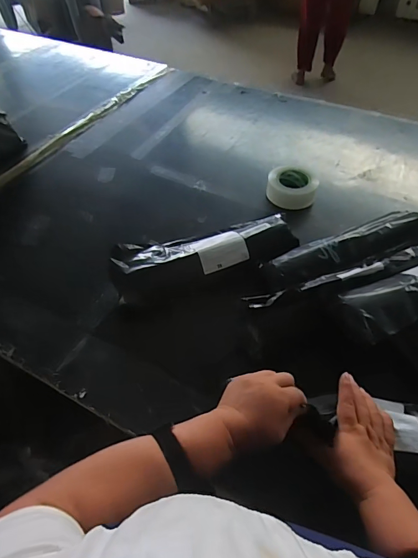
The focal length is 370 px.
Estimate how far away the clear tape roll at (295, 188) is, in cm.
93.9
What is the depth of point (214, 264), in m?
0.730
